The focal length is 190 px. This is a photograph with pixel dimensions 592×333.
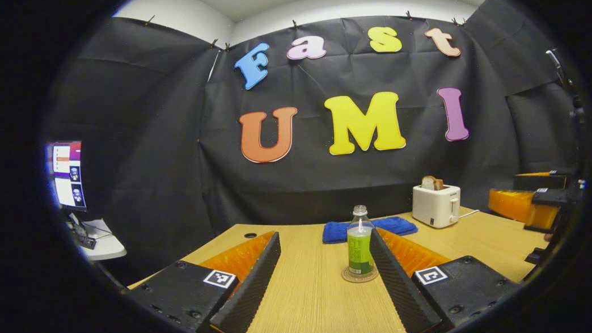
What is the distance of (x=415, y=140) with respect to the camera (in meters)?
0.625

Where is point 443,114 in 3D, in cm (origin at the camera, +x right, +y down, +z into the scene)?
(65.0, -25.9, 57.8)

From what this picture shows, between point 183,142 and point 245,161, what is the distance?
0.352 metres

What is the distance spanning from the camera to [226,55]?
3.137 feet

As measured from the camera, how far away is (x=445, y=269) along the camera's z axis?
0.054 meters

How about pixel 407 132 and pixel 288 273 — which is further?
pixel 407 132

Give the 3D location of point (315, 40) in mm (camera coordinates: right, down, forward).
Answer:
(79, -792, 776)

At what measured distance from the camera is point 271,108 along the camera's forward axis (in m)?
0.817

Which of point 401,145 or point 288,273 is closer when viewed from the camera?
point 288,273

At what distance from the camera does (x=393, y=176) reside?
2.123 feet

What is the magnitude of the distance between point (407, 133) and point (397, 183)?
24.5 centimetres

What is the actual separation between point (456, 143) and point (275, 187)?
2.768 feet

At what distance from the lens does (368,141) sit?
67.7cm

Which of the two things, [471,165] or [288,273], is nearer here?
[288,273]

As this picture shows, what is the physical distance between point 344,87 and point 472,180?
768mm

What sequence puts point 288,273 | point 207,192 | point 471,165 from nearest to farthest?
point 288,273 → point 471,165 → point 207,192

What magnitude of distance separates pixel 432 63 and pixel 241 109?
1.037 meters

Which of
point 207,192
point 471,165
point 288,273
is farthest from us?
point 207,192

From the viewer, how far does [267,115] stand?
0.816m

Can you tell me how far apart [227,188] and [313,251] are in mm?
553

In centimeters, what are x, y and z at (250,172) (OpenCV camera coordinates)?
(-20.9, 3.0, 80.8)

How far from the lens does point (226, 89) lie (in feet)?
2.934

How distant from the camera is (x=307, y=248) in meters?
0.506
